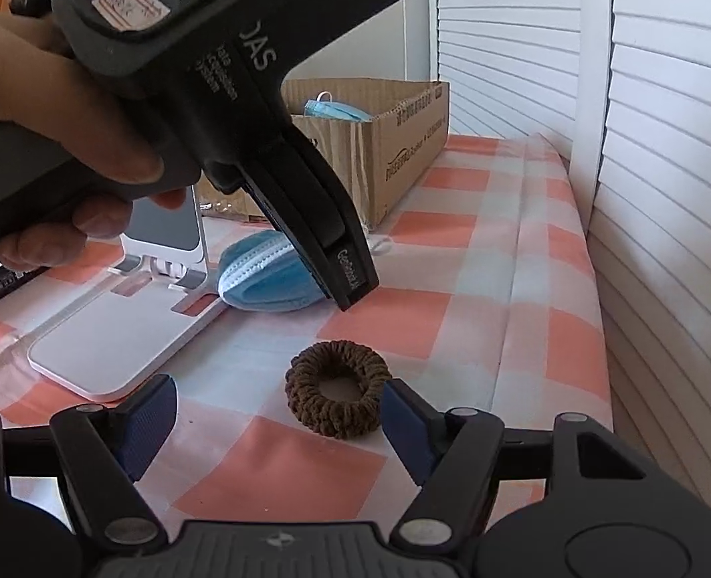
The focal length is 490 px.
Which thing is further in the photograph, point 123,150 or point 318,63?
point 318,63

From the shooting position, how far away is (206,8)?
3.38 inches

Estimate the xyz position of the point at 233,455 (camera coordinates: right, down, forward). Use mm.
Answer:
(-44, 63, 175)

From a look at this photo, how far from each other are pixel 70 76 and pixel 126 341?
16.0 cm

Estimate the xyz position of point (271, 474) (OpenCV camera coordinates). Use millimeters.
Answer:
(-28, 66, 167)

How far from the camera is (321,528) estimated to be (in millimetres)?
58

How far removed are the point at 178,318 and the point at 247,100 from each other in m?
0.163

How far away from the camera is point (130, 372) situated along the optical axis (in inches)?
8.27

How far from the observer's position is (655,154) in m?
0.321

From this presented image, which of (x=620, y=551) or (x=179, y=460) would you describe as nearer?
(x=620, y=551)

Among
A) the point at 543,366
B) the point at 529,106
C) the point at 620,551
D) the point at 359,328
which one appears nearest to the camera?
the point at 620,551

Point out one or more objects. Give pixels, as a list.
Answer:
- brown hair tie (339, 397)

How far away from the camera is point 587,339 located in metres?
0.234

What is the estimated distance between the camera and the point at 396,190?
1.205 ft

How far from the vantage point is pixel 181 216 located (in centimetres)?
24.1

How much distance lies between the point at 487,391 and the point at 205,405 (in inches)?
4.69

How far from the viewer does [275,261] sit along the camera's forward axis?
0.249 metres

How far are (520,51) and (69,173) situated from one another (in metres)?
0.656
